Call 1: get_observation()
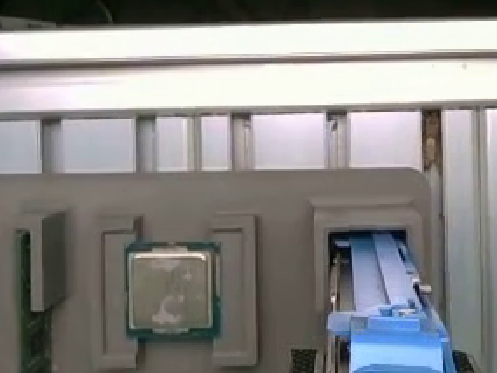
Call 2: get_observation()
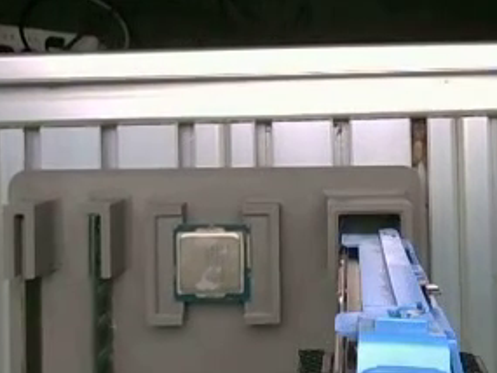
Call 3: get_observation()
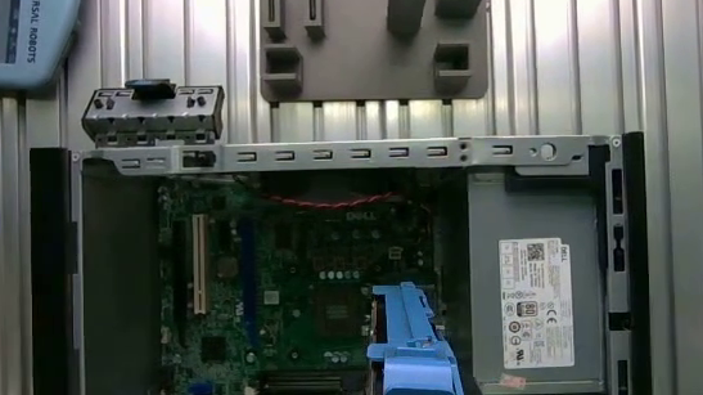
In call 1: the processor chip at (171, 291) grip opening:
0.036 m
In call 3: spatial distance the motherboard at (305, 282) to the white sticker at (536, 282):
0.216 m
